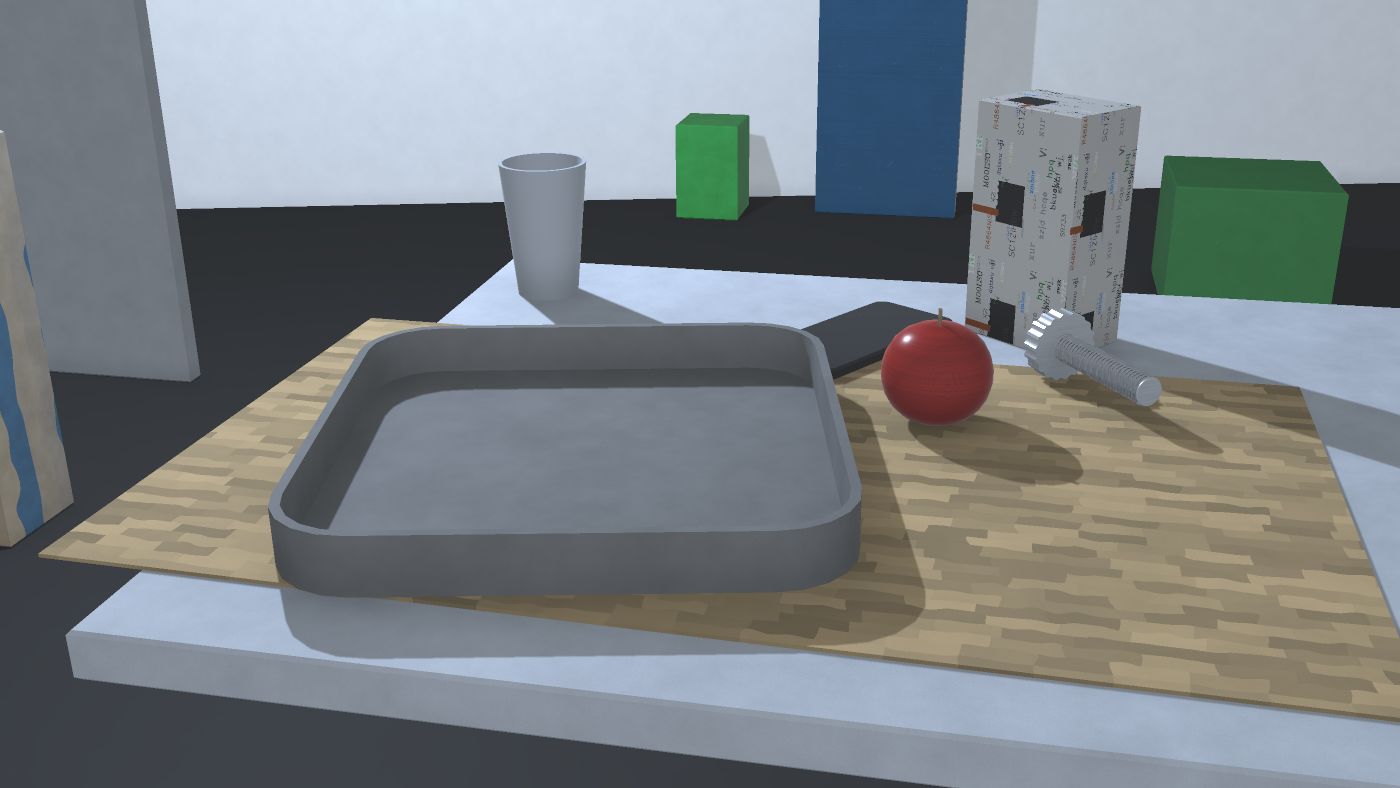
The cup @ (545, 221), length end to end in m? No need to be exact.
about 0.12m
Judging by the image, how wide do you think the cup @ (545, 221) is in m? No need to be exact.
about 0.06m
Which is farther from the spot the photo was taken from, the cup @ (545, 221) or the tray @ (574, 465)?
the cup
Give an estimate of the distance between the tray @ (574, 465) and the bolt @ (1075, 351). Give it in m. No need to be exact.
about 0.35m
